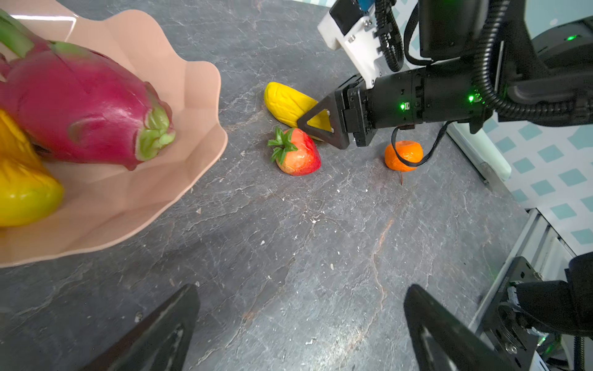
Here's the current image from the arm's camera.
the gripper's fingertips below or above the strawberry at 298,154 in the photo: Below.
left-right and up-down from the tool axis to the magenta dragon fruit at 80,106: Left 15 centimetres; up 7 centimetres.
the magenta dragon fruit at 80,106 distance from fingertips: 19 centimetres.
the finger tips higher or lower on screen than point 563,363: Higher.
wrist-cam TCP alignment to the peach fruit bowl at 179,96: Left 14 centimetres; up 6 centimetres.
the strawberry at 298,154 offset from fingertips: Right 0 centimetres; up 0 centimetres; forward 17 centimetres.
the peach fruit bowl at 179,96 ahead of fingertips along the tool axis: 20 centimetres.
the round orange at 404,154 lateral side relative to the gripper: Right.
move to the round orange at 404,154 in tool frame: Right 17 centimetres; down 3 centimetres; forward 25 centimetres.
